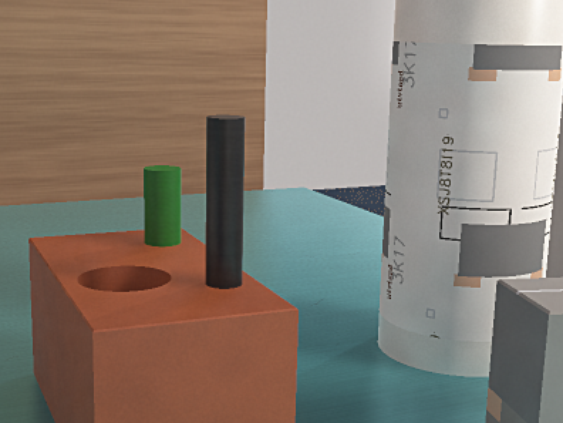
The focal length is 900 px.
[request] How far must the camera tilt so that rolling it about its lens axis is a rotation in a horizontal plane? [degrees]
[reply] 78
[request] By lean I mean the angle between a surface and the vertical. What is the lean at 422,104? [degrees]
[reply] 0
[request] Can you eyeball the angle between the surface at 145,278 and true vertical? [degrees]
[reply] 0
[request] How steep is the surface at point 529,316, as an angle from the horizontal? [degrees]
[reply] 90
